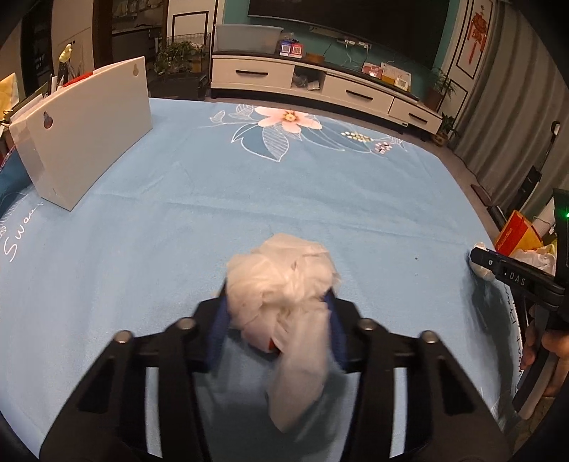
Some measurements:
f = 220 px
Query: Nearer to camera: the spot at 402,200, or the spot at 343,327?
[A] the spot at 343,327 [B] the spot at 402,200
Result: [A] the spot at 343,327
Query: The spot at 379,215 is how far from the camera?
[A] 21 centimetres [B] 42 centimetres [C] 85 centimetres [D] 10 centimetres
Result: [A] 21 centimetres
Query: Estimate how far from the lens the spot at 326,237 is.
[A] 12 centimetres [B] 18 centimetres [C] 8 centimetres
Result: [B] 18 centimetres
